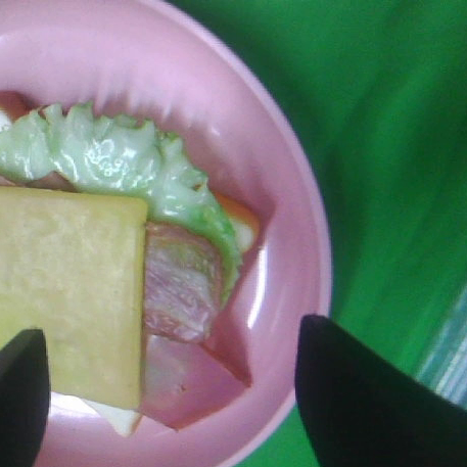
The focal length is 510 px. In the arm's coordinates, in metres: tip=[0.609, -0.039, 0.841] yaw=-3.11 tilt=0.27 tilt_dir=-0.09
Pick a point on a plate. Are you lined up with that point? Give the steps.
Plate: pixel (136, 56)
Going straight down, the gripper lands at: (208, 256)
Offset right in the image ~ -0.033 m
Offset up in the image ~ 0.067 m
Image right, in the arm's axes = (cos(yaw), sin(yaw)) = (cos(-3.11), sin(-3.11)) = (-1.000, -0.032)
Image up, in the arm's axes = (-sin(yaw), cos(yaw)) = (0.032, -1.000)
Move = offset right * image right + offset up * image up = -0.033 * (-1.000, -0.032) + 0.067 * (0.032, -1.000) = (0.035, -0.066) m
Goal = tip + move = (0.609, -0.039) + (0.035, -0.066) = (0.644, -0.105) m
Length of the move = sqrt(0.035**2 + (-0.066)**2) = 0.075 m
Lined up (within 0.02 m)? 0.075 >= 0.02, so no
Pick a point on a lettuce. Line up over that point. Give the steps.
Lettuce: pixel (108, 155)
Going straight down, the gripper lands at: (208, 256)
Offset right in the image ~ -0.038 m
Offset up in the image ~ 0.033 m
Image right, in the arm's axes = (cos(yaw), sin(yaw)) = (cos(-3.11), sin(-3.11)) = (-1.000, -0.032)
Image up, in the arm's axes = (-sin(yaw), cos(yaw)) = (0.032, -1.000)
Move = offset right * image right + offset up * image up = -0.038 * (-1.000, -0.032) + 0.033 * (0.032, -1.000) = (0.039, -0.032) m
Goal = tip + move = (0.609, -0.039) + (0.039, -0.032) = (0.648, -0.071) m
Length of the move = sqrt(0.039**2 + (-0.032)**2) = 0.050 m
Lined up before the move (within 0.02 m)? 0.050 >= 0.02, so no
